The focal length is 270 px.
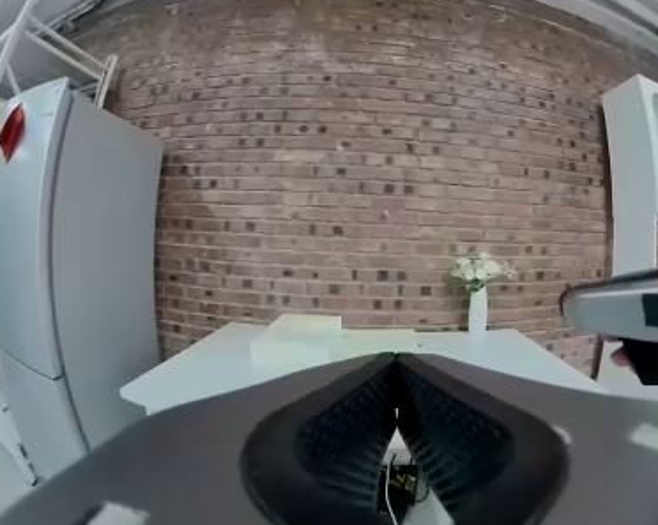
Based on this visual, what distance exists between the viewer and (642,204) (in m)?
0.632

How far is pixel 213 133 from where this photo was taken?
111.2 centimetres

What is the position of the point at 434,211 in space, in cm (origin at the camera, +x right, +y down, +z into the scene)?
(42.4, -20.8, 101.1)

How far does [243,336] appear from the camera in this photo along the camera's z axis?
3.395 ft

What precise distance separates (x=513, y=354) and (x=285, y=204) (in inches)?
40.53

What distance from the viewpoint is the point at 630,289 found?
0.278ft

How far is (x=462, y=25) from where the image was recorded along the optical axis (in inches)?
35.24

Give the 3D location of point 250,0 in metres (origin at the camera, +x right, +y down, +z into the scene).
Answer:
(-0.505, -1.320, 1.032)

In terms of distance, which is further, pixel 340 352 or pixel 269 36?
pixel 269 36

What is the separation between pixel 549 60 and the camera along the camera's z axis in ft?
2.746

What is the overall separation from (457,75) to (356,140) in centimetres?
58.1

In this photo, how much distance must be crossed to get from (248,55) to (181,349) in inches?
54.67

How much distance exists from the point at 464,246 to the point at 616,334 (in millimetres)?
1007

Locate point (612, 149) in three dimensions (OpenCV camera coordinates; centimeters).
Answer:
(138.0, -54.2, 76.3)

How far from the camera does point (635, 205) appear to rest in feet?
2.213

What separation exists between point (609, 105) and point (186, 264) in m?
2.221

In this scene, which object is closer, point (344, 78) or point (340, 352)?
point (340, 352)

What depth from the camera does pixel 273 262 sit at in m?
1.123

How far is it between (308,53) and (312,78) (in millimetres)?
140

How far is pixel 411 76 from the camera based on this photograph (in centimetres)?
96.4
